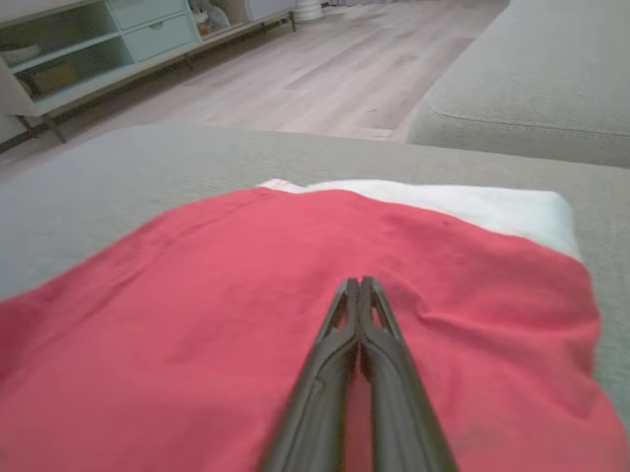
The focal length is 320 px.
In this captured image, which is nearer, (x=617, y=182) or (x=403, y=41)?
(x=617, y=182)

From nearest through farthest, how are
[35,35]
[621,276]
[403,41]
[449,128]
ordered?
[621,276] < [449,128] < [35,35] < [403,41]

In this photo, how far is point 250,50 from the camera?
7.877 ft

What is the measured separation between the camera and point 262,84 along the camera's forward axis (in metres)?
1.75

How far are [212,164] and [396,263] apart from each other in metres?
0.21

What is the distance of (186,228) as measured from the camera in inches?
7.79

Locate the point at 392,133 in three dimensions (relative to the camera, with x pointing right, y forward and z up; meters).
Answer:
(0.260, 1.086, 0.342)

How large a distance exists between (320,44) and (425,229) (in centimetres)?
242.6

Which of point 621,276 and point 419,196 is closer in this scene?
point 621,276

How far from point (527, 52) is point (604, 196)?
14.47 inches

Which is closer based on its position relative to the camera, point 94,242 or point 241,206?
point 241,206

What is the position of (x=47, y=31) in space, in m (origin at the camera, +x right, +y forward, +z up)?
(-1.272, 1.706, 0.974)

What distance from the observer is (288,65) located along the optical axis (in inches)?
77.20

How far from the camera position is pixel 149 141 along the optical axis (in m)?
0.38

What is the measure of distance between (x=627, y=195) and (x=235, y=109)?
1.57 meters

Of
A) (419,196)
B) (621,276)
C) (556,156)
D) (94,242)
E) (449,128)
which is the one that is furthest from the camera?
(449,128)

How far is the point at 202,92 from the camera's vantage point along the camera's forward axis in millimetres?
1844

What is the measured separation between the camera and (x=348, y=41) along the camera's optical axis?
7.086 ft

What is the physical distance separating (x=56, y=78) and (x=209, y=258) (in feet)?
7.08

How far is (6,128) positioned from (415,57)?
6.711 feet

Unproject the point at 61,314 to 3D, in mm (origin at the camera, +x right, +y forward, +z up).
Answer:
(-124, 168, -39)

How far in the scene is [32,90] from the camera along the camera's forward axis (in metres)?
1.70

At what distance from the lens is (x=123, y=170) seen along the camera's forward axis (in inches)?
12.78
